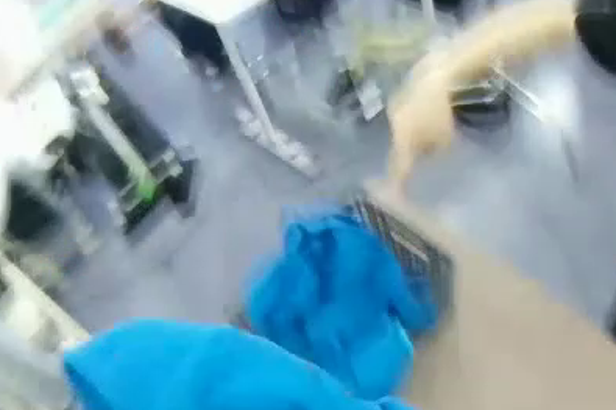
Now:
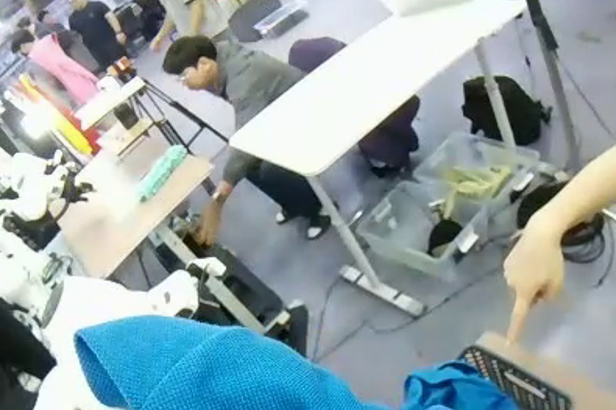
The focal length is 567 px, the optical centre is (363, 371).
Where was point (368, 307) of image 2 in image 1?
[265, 166]
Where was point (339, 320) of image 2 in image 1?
[233, 176]
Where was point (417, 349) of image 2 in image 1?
[307, 210]
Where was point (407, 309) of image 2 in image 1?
[304, 171]
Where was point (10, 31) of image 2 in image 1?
out of view
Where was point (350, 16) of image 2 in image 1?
out of view
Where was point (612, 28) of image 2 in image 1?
out of view
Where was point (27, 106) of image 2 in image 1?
out of view
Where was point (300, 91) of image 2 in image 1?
out of view
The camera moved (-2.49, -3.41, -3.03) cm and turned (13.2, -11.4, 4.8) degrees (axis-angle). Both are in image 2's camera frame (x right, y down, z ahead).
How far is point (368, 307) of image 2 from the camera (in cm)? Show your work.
Same point in image 1: (265, 166)
Lens distortion: too large to triangulate
Estimated depth ≈ 246.5 cm
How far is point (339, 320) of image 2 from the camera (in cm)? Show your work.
Same point in image 1: (233, 176)
Lens distortion: too large to triangulate
Estimated depth ≈ 250.0 cm
